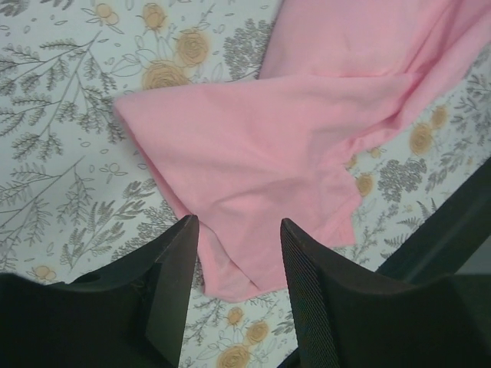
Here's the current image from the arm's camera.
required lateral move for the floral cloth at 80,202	Left
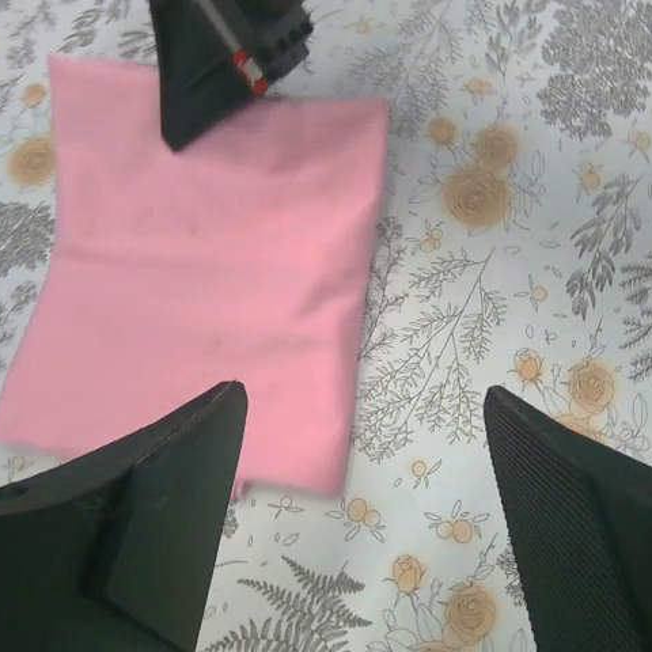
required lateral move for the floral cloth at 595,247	Right
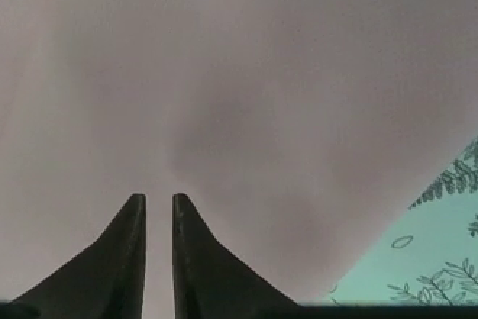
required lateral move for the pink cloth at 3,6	Left
